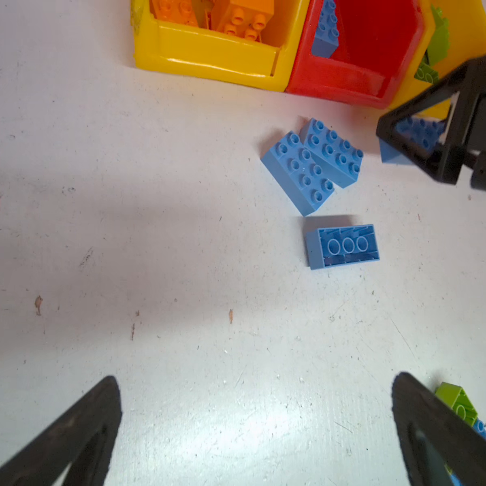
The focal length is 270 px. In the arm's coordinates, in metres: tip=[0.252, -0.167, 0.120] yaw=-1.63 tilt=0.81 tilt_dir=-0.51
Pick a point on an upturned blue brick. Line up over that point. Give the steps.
Upturned blue brick: pixel (343, 246)
Where the gripper would land: (187, 351)
Offset right in the image ≈ 0.128 m
Offset up in the image ≈ 0.077 m
Image right, in the arm's axes = (cos(yaw), sin(yaw)) = (cos(-1.63), sin(-1.63)) = (-0.059, -0.998)
Image up, in the arm's axes = (-sin(yaw), cos(yaw)) = (0.998, -0.059)
Move = offset right · image right + offset up · image up = 0.128 · (-0.059, -0.998) + 0.077 · (0.998, -0.059) = (0.069, -0.132) m
New position = tip + move = (0.252, -0.167) + (0.069, -0.132) = (0.321, -0.299) m
Distance to move = √(0.069² + (-0.132)²) = 0.149 m
Lined up before the move (within 0.02 m)? 0.149 ≥ 0.02, so no
